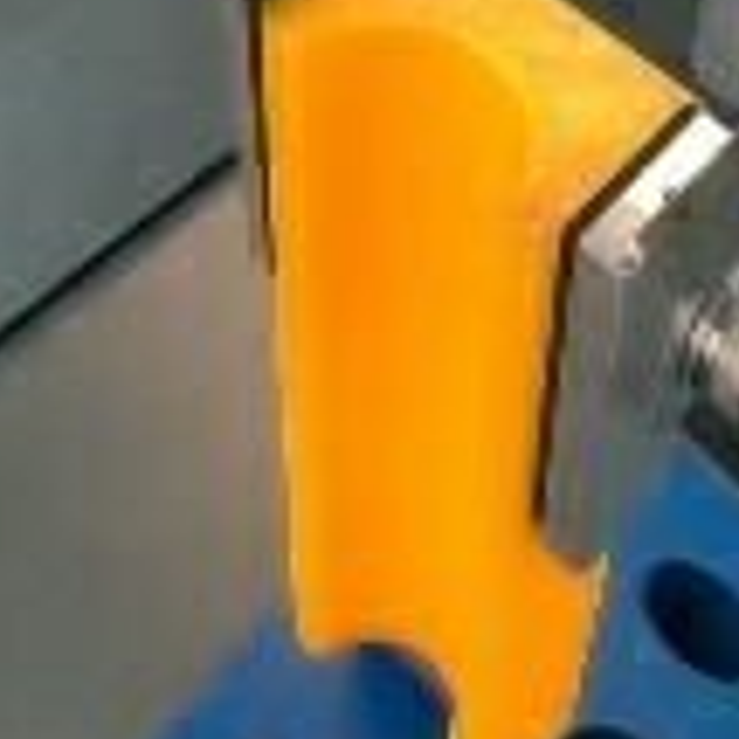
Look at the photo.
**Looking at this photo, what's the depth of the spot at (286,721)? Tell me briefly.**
About 35.2 cm.

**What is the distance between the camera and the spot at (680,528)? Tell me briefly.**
Its depth is about 39.0 cm.

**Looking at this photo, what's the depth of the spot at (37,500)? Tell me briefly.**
Around 45.8 cm.

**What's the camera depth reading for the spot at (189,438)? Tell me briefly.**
Roughly 47.5 cm.

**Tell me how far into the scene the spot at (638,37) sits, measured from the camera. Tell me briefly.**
I'd say 44.0 cm.

